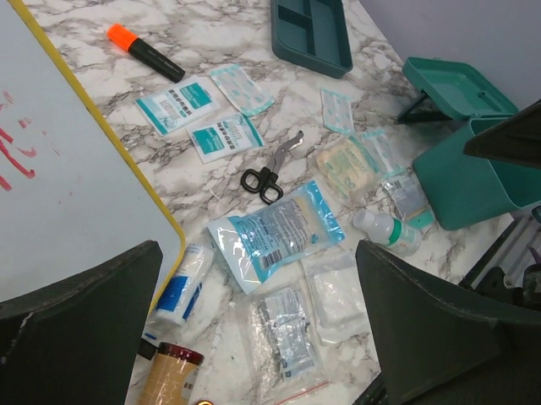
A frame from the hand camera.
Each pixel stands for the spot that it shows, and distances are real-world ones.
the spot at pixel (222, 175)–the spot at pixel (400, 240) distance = 27 centimeters
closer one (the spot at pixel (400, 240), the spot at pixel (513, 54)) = the spot at pixel (400, 240)
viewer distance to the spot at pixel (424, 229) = 56 centimeters
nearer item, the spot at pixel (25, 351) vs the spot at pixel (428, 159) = the spot at pixel (25, 351)
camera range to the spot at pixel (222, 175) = 43 centimeters
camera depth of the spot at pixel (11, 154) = 18 centimeters
